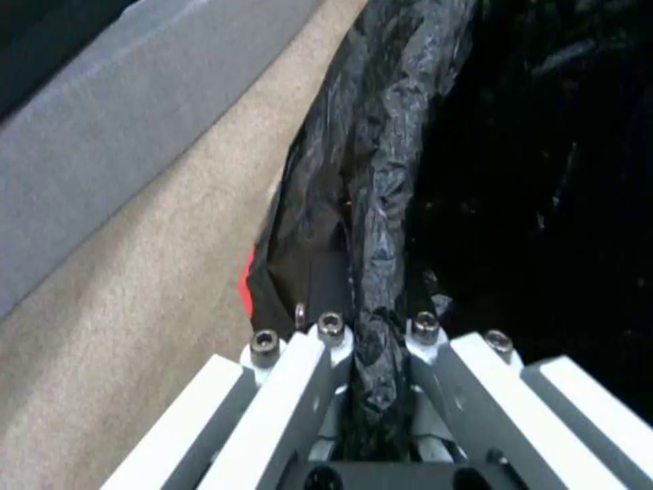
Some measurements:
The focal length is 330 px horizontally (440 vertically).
Depth-wise, point (223, 105) exceeds point (392, 97) by 0.494 m.
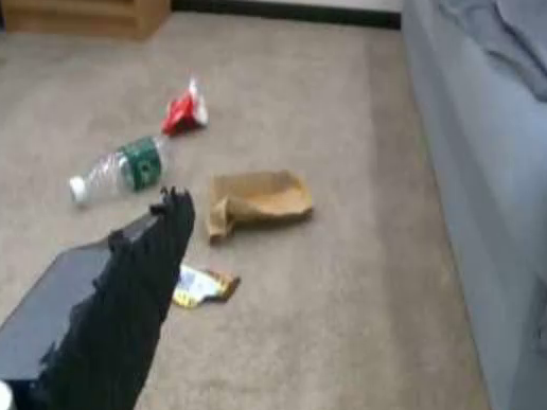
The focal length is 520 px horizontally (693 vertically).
Depth-wise, point (341, 153) exceeds point (305, 355) by 0.432 m.
